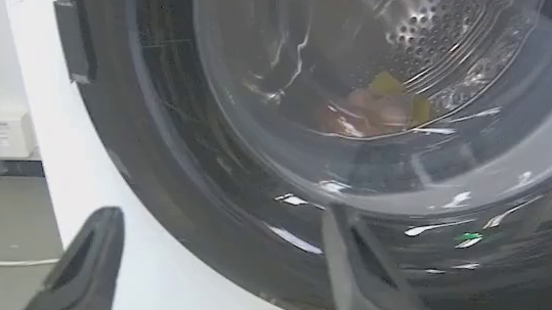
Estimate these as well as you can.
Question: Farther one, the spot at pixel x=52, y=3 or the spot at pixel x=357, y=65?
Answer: spot at pixel x=357, y=65

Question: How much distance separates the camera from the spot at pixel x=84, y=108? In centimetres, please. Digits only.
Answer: 42

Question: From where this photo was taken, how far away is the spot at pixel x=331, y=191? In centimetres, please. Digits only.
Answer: 46

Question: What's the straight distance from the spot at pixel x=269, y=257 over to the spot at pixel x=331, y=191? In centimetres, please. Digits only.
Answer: 8

